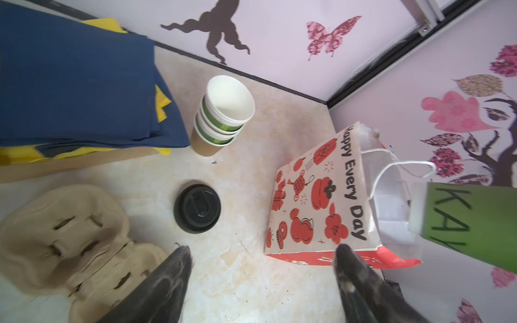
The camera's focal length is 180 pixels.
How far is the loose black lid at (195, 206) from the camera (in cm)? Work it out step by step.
Real size ≈ 8.8 cm
Edges: (186, 187), (207, 230)
Apparent size = √((207 − 186)² + (230 − 187)²) = 48 px
Depth = focal length × real size ÷ apparent size = 180 × 8.8 ÷ 48 = 33.0 cm
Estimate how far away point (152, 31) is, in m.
0.469
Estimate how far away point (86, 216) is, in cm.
26.0
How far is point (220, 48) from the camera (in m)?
0.556
